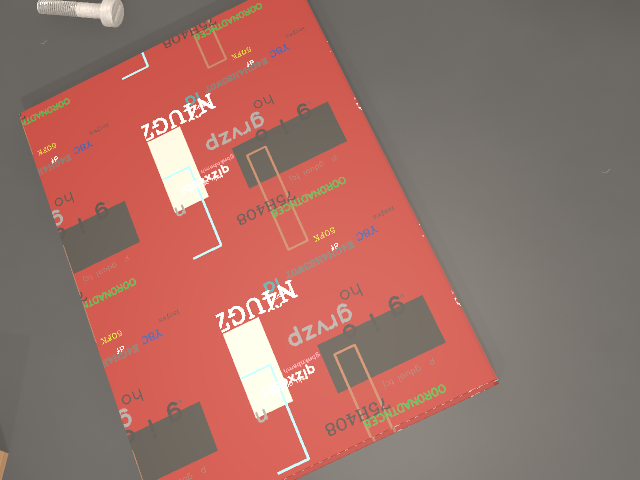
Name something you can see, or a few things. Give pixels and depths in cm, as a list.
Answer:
- bolt (86,10): 56.9 cm

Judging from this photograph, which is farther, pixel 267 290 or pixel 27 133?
pixel 27 133

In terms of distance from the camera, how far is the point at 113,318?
0.503 m

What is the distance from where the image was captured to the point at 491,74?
0.516m

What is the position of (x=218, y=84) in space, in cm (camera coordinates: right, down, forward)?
(-5.0, -7.6, 53.6)

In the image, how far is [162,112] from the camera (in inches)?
21.14

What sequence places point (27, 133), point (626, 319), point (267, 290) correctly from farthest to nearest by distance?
1. point (27, 133)
2. point (267, 290)
3. point (626, 319)

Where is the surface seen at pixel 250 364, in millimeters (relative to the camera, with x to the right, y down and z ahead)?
(-31, 55, 480)

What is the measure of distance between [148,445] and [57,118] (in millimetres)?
177

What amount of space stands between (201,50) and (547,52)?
0.555 ft

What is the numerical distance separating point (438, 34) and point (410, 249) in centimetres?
11.6

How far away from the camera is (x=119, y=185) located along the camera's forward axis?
20.77 inches

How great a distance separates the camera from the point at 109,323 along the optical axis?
50.2 centimetres

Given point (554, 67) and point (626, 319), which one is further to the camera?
point (554, 67)

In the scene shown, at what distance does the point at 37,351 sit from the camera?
51.7cm

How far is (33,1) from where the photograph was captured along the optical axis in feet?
1.946

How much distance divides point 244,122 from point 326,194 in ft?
0.190

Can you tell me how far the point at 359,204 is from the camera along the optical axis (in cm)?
49.6
